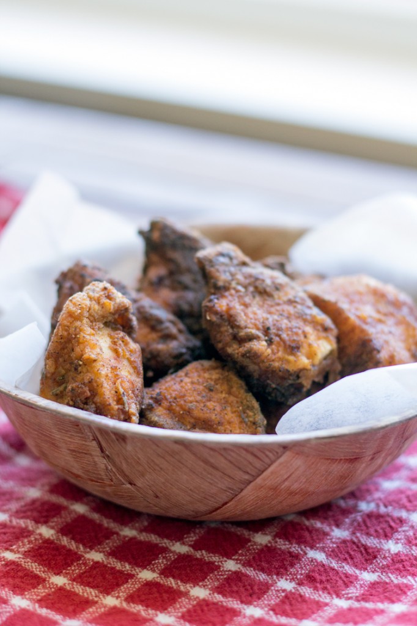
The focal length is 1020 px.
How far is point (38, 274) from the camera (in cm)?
49.0
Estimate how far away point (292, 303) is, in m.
0.418
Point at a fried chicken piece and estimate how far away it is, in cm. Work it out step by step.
Position in the image: (266, 325)
Edge pixels: (203, 250), (312, 382)
Span in the image = sqrt((312 - 203)^2 + (382 - 250)^2) = 171 px
Actual span ≈ 6.8 cm
Depth = focal length * actual span / span in the image = 1020 * 6.8 / 171 = 40.6 cm
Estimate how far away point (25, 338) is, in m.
0.402
